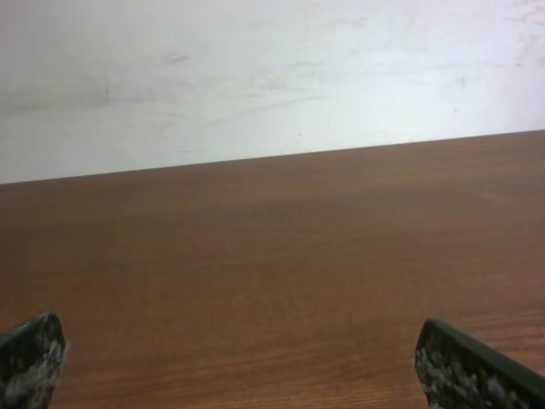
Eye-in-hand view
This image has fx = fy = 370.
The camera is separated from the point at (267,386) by 26.6 centimetres.
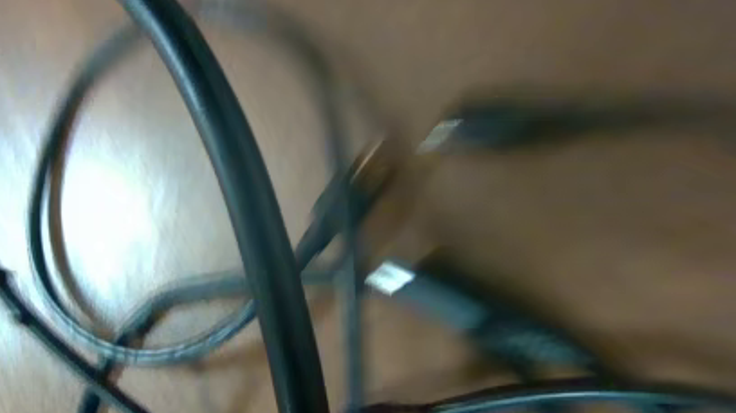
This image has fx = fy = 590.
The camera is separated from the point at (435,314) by 16.3 centimetres.
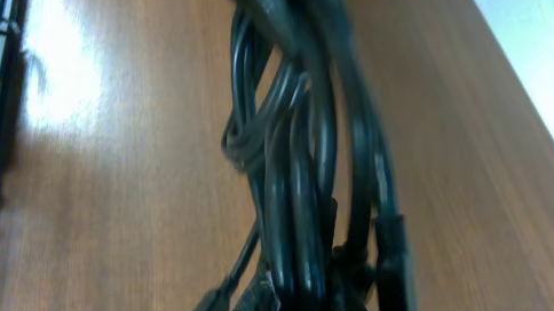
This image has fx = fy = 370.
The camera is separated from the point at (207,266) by 39.7 centimetres.
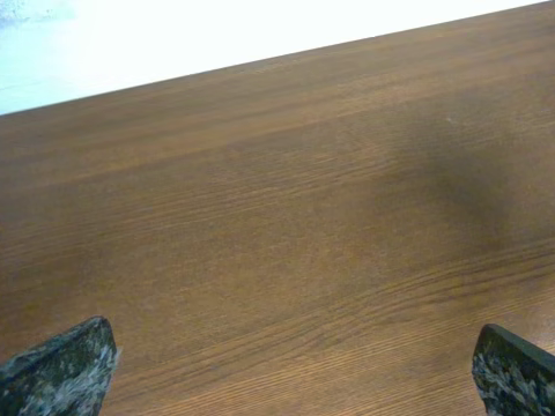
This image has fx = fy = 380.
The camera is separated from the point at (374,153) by 46.8 centimetres.
